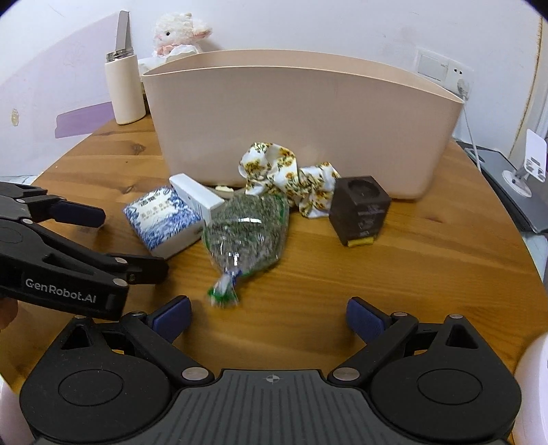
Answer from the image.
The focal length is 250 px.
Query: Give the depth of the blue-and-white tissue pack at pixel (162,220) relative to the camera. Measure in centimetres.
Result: around 17.5 centimetres
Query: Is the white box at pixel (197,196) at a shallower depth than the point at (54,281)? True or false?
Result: false
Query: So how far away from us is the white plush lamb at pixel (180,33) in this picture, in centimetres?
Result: around 40.7 centimetres
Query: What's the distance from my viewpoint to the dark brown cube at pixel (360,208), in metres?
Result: around 0.163 metres
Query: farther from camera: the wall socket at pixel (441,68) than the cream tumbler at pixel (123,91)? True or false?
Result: true
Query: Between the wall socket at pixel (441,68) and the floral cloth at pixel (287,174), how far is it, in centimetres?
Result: around 59.6 centimetres
